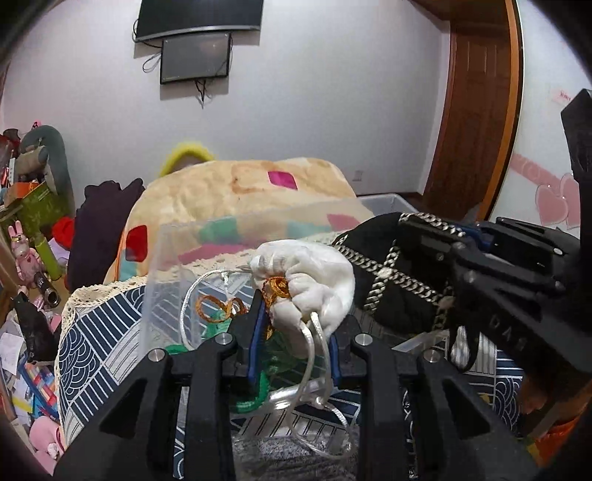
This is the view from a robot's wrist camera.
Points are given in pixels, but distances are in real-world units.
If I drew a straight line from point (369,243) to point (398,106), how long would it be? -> Roughly 191 cm
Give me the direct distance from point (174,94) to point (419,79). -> Roughly 188 cm
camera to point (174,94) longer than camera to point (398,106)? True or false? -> False
